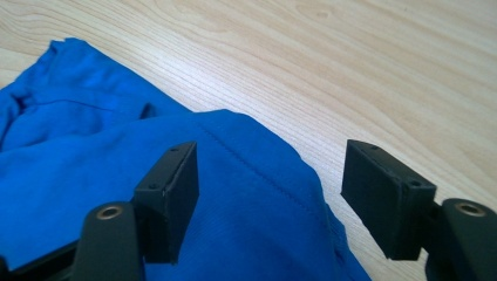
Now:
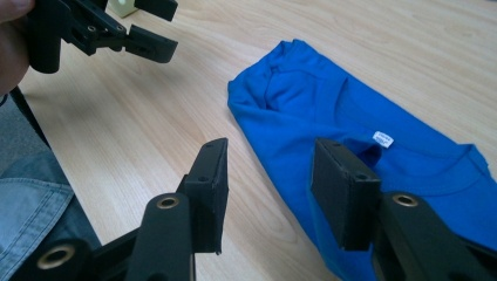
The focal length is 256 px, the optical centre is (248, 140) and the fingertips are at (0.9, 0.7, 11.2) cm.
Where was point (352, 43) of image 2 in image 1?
[175, 35]
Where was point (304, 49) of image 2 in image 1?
[81, 56]
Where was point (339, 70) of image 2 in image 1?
[146, 86]
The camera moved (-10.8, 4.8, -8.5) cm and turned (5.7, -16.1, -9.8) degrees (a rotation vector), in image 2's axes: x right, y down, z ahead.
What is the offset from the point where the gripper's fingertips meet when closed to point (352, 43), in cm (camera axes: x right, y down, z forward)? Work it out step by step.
Same point in image 1: (175, 35)
Lens distortion: small
Corrected for the turn = (175, 35) rotated by (-5.7, 16.1, 9.8) degrees = (265, 62)
Parallax in x = 265 - 352 = -87 px
Pixels from centre = 265 - 248 = 17 px
Depth = (focal length * move right - pixels from centre * move ahead) / parallax = (256 * (-10.8) - 17 * (-8.5)) / (-87) = (-2764.8 - (-144.5)) / (-87) = -2620.3 / (-87) = 30.1 cm
Right of the camera: about 12.4 cm
Down from the camera: about -11.5 cm
Offset = (right, down, depth) - fingertips = (12.4, -11.5, 30.1) - (0.9, 0.7, 11.2) = (11.5, -12.2, 18.9) cm
Would the fingertips close on that exact spot? no
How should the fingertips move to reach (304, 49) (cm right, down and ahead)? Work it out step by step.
Same point in image 1: (81, 56)
Lens distortion: small
Corrected for the turn = (81, 56) rotated by (-5.7, 16.1, 9.8) degrees = (184, 74)
Parallax in x = 184 - 304 = -120 px
Pixels from centre = 184 - 248 = -64 px
Depth = (focal length * move right - pixels from centre * move ahead) / parallax = (256 * (-10.8) - (-64) * (-8.5)) / (-120) = (-2764.8 - 544) / (-120) = -3308.8 / (-120) = 27.6 cm
Right of the camera = (x - centre x) * depth / focal length = (304 - 248) * 27.6 / 256 = 6.0 cm
Down from the camera = (y - centre y) * depth / focal length = (49 - 140) * 27.6 / 256 = -9.8 cm
Offset = (right, down, depth) - fingertips = (6.0, -9.8, 27.6) - (0.9, 0.7, 11.2) = (5.1, -10.5, 16.4) cm
Would the fingertips close on that exact spot? no
